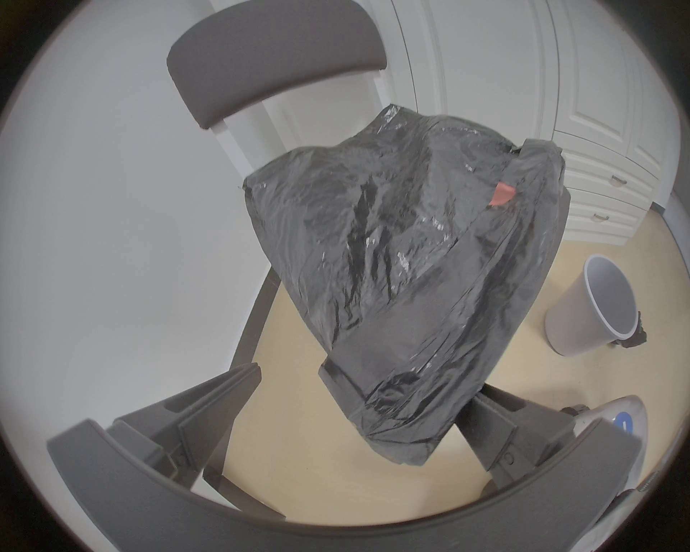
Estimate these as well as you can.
Operator: How far is the spot at pixel (473, 132) from where the picture was taken?
a: 176 mm
b: 256 mm
c: 373 mm
d: 121 mm
Robot: a
Operator: How far is the spot at pixel (343, 115) from where the picture was taken?
a: 104 mm
b: 203 mm
c: 53 mm
d: 396 mm
Robot: d
Operator: How far is the spot at pixel (452, 143) from where the picture was taken?
a: 177 mm
b: 125 mm
c: 250 mm
d: 353 mm
Robot: a
Operator: How far is the spot at pixel (285, 112) from where the picture was taken?
a: 703 mm
b: 403 mm
Robot: b
